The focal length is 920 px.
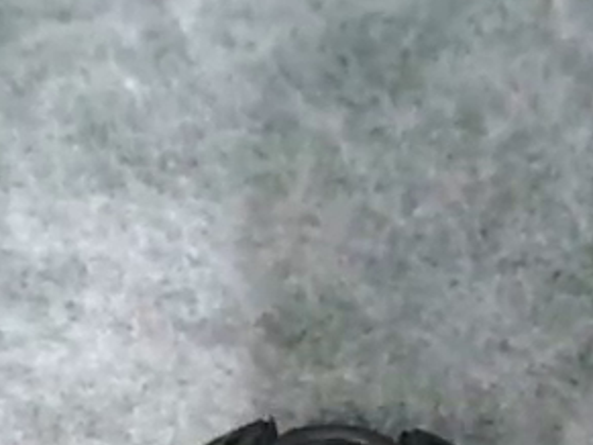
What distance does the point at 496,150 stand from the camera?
112 millimetres

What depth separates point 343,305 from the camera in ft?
0.395

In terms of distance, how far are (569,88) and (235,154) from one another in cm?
4.1

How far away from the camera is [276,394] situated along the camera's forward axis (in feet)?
0.412

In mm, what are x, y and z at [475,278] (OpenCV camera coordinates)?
(23, 7, 117)

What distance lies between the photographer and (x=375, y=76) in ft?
0.366

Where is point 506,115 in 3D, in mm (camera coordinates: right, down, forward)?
(25, -13, 111)

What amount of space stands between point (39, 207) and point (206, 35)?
0.032m

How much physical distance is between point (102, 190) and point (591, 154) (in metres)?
0.061

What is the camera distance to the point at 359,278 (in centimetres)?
11.9

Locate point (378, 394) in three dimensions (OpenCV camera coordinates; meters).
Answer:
(0.011, 0.023, 0.124)

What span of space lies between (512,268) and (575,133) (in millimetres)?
18

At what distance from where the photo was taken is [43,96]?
0.118m

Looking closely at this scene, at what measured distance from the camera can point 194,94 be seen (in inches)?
4.54

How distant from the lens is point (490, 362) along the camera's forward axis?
0.120 meters

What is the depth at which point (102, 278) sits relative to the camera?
12.4 cm
